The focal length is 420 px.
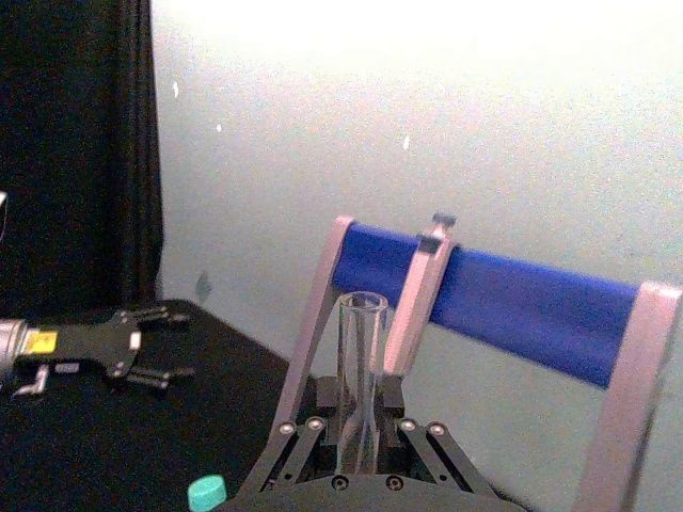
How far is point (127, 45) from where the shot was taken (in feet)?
2.93

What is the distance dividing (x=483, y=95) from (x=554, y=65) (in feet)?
0.23

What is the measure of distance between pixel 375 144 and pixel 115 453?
466mm

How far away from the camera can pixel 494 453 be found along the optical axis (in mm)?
459

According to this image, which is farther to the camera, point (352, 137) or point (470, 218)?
point (352, 137)

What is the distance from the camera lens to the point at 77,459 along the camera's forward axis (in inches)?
17.14

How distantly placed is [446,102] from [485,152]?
7.4 centimetres

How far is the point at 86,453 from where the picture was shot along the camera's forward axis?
0.44 m

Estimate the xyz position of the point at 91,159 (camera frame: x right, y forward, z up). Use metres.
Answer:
(-0.533, 0.897, 0.209)

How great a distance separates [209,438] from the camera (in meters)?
0.49

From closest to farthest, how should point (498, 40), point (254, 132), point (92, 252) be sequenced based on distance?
point (498, 40)
point (254, 132)
point (92, 252)

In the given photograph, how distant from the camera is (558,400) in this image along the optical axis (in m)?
0.41

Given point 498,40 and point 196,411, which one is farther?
point 196,411

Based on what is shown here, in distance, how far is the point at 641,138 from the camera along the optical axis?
34.4 centimetres

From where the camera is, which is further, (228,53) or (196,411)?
(228,53)

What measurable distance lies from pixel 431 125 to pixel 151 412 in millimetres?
488

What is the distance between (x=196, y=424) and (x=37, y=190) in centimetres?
64.0

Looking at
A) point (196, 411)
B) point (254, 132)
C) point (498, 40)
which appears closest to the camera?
point (498, 40)

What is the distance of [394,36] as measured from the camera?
50.2 centimetres

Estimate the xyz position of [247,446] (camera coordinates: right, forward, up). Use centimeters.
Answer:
(-10.6, 48.0, -21.9)

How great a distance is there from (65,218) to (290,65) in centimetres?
60.3

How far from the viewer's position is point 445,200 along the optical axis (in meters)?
0.48

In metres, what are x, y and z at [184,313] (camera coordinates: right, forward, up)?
(-0.319, 0.863, -0.117)
